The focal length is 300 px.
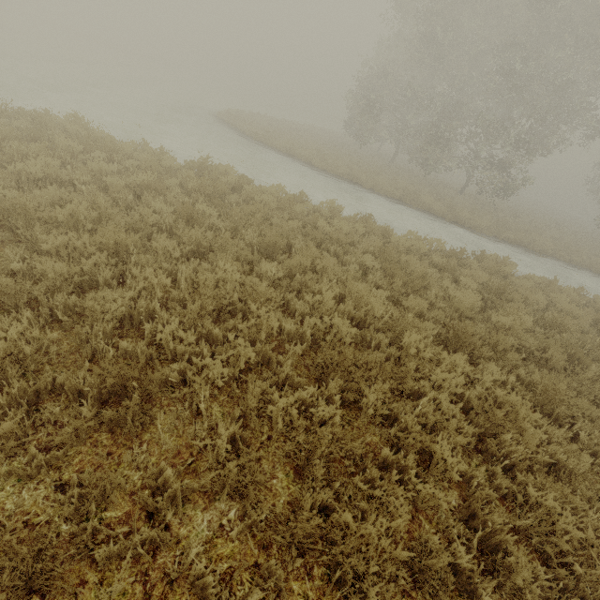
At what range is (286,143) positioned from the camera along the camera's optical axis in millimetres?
19375

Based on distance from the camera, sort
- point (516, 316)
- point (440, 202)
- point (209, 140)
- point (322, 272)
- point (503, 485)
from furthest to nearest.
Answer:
point (440, 202) → point (209, 140) → point (516, 316) → point (322, 272) → point (503, 485)

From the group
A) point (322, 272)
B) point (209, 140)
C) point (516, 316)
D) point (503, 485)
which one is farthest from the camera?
point (209, 140)

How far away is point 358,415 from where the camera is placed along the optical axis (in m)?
4.02

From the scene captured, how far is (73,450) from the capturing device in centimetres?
275

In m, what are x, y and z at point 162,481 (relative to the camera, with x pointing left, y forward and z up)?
(1.19, 2.61, -1.58)

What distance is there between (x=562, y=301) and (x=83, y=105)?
2200cm

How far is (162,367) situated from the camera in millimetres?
3746

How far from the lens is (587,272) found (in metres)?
16.8

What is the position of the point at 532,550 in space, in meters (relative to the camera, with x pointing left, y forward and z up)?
(-2.52, 3.24, -2.71)

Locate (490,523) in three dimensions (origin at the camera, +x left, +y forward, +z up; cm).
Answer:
(-185, 291, -217)

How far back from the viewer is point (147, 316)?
4172mm

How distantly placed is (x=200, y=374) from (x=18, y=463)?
1655 mm

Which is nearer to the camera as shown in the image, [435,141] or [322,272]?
[322,272]

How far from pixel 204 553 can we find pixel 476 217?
1956 cm

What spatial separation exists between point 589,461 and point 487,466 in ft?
5.17

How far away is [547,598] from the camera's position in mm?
2779

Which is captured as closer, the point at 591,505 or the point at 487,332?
the point at 591,505

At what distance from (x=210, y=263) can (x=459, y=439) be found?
4606 mm

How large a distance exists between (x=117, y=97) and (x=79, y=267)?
21.5 m

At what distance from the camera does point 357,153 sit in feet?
92.1
